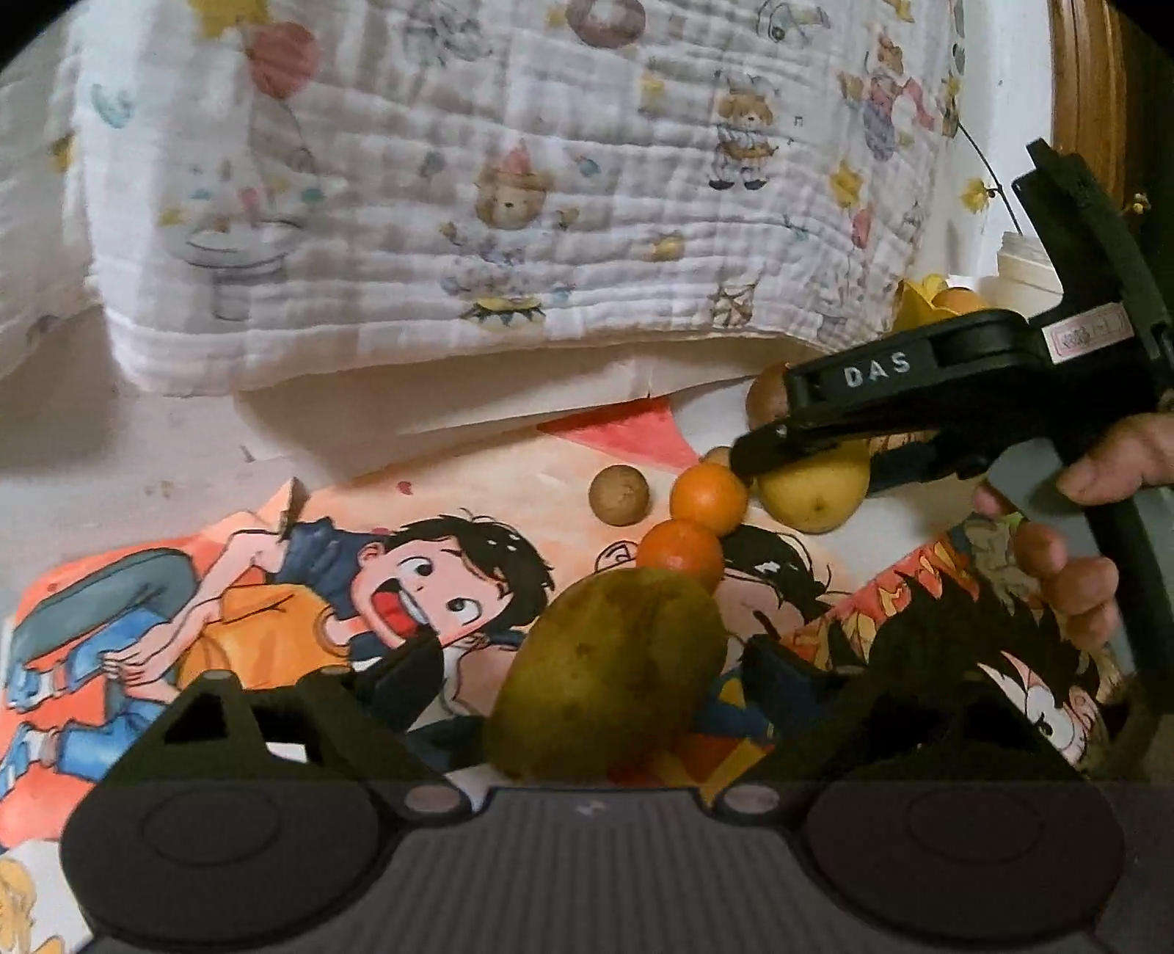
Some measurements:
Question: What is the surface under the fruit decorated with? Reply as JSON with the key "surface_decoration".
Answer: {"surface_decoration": "colourful cartoon characters"}

Question: How wide does the hand have to open to take the small brown round fruit at [618, 494], in m?
Answer: 0.028 meters

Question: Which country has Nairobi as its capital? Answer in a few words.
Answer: Kenya

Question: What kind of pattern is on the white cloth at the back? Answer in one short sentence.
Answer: The white cloth is printed with small cartoon animals, stars and balloons.

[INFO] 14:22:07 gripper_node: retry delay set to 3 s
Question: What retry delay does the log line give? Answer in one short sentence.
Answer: The retry delay is 3 s.

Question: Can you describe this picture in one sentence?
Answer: A gripper reaches over a large green-brown fruit on a surface covered with cartoon pictures, with small orange fruits, a yellow fruit and a second, hand-held black gripper nearby.

